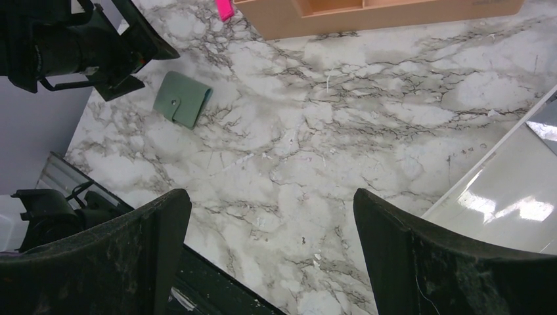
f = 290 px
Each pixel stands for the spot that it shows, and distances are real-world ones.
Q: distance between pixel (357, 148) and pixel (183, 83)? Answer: ~32.6 centimetres.
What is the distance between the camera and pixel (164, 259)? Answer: ~11.8 centimetres.
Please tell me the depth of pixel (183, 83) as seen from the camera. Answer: ~50.0 centimetres.
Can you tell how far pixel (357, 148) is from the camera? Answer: ~35.8 centimetres.
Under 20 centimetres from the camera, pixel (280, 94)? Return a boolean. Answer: False
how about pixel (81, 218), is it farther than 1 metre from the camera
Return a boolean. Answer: False
